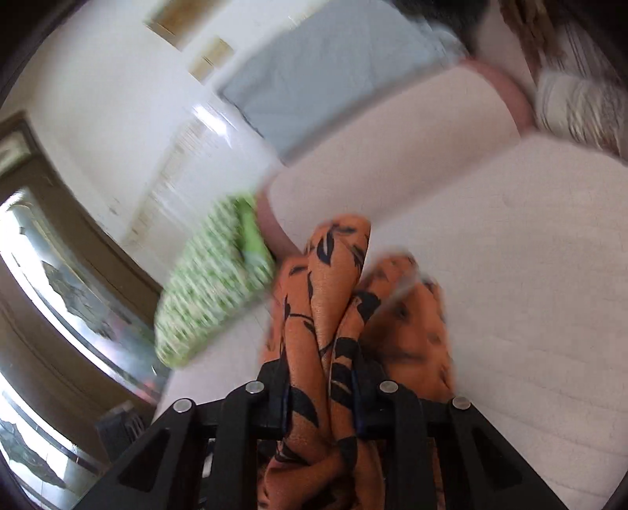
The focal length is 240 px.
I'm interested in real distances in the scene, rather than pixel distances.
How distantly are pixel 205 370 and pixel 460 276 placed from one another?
609mm

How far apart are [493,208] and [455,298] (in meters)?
0.17

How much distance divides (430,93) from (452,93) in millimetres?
51

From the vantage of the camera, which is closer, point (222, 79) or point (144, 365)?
point (222, 79)

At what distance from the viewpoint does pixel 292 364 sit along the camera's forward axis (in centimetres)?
8.8

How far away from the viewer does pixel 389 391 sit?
73 mm

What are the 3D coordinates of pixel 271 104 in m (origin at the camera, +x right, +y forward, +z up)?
(-0.128, 0.534, 0.467)

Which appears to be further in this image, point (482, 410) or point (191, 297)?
point (191, 297)

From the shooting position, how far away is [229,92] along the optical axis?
0.55 meters

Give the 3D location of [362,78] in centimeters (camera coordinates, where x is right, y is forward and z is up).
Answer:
(11.0, 44.3, 48.7)

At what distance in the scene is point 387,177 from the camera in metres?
0.46

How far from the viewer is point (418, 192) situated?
0.46 meters

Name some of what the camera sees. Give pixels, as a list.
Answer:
- orange garment (337,297)

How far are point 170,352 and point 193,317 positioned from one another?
16.7 cm

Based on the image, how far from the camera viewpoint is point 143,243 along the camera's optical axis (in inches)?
41.22

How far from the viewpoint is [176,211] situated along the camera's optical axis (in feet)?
3.03

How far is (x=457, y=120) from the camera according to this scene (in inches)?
14.27

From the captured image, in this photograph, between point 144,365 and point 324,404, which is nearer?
point 324,404
